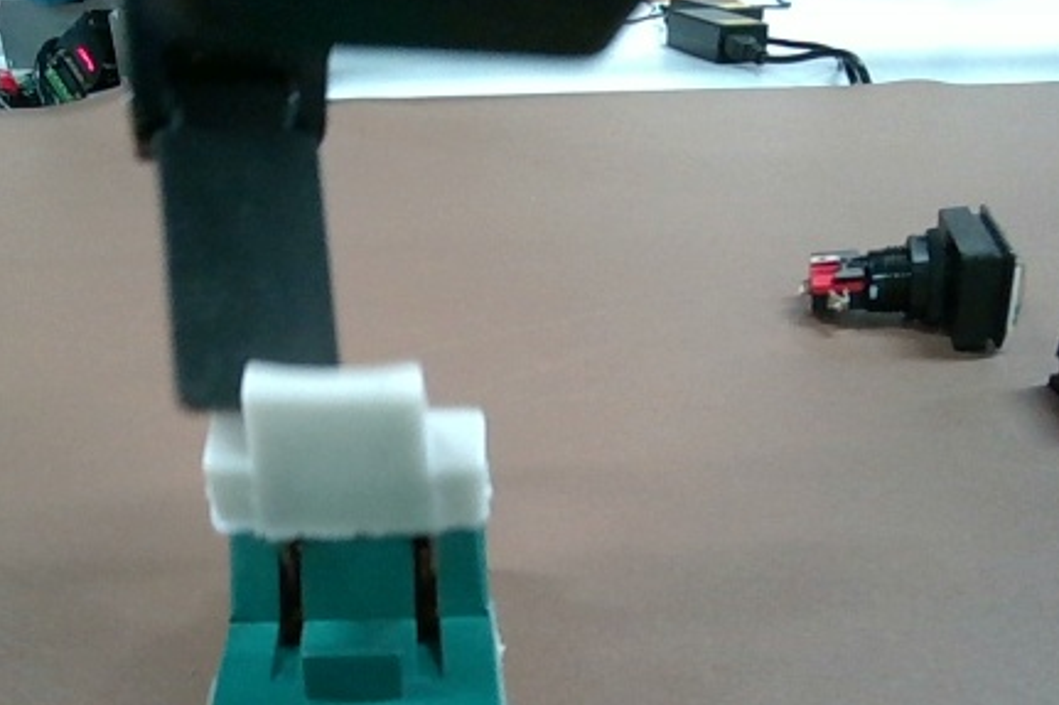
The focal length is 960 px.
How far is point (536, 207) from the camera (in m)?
0.438
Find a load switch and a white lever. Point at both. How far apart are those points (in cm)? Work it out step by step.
Load switch: pixel (966, 278), depth: about 29.4 cm
White lever: pixel (342, 450), depth: about 13.1 cm
Offset in the image plane: about 18.7 cm
Depth offset = 29.4 - 13.1 = 16.3 cm
Straight-line distance = sqrt(offset in the image plane^2 + depth offset^2) = sqrt(18.7^2 + 16.3^2) = 24.8 cm
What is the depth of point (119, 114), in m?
0.606
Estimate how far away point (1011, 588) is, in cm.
20.6
